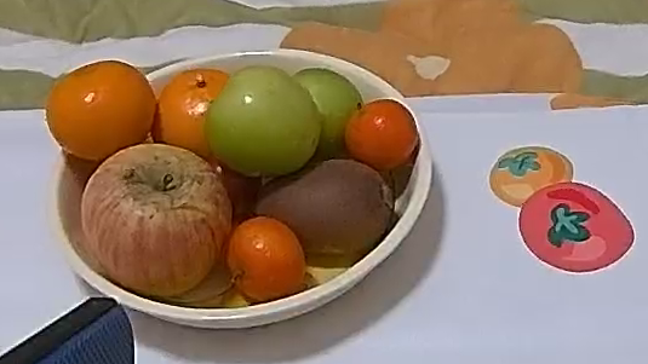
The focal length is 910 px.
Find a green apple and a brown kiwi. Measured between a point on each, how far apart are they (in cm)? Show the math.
Green apple: at (263, 121), depth: about 42.5 cm
Brown kiwi: at (330, 206), depth: about 43.0 cm
Offset across the image: about 5.1 cm
Depth offset = 43.0 - 42.5 = 0.5 cm
Straight-line distance = sqrt(offset across the image^2 + depth offset^2) = sqrt(5.1^2 + 0.5^2) = 5.1 cm
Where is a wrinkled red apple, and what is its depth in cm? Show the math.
Pixel: (156, 218)
Opposite edges: (81, 196), (226, 241)
Size in the image = sqrt((226 - 81)^2 + (241 - 196)^2) = 152 px
Real size: about 7.1 cm
Distance = focal length * real size / size in the image = 910 * 7.1 / 152 = 42.5 cm
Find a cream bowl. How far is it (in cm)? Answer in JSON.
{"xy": [402, 221], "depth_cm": 42.5}
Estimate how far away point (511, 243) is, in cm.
45.9
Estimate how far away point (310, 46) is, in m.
0.884
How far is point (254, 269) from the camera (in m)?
0.404
